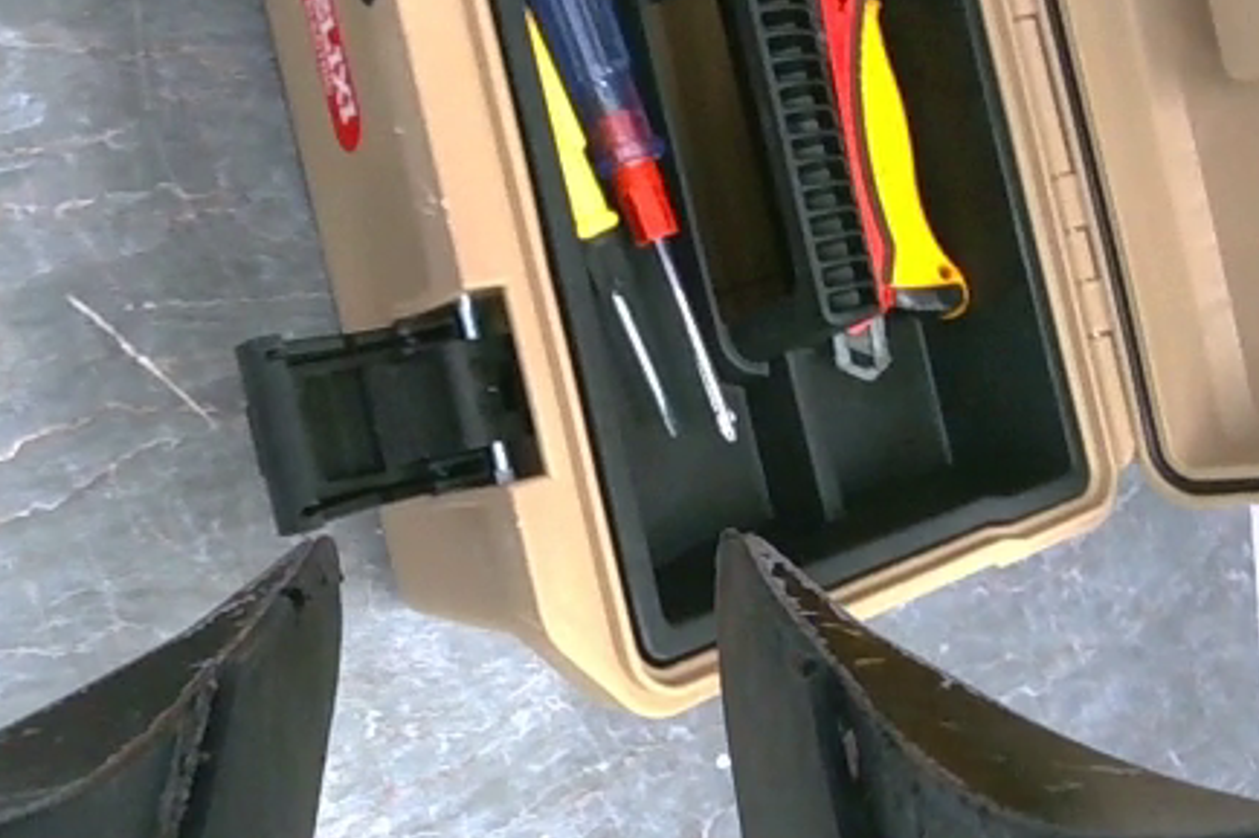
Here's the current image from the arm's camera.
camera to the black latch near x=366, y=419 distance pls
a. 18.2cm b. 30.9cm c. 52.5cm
b. 30.9cm
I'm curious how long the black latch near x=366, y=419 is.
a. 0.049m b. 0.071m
b. 0.071m
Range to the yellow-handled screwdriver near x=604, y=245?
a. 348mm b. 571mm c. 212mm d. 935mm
a. 348mm
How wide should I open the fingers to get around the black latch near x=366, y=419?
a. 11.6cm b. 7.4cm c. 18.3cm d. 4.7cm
d. 4.7cm
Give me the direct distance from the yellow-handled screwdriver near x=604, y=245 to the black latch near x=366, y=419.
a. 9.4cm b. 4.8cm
a. 9.4cm
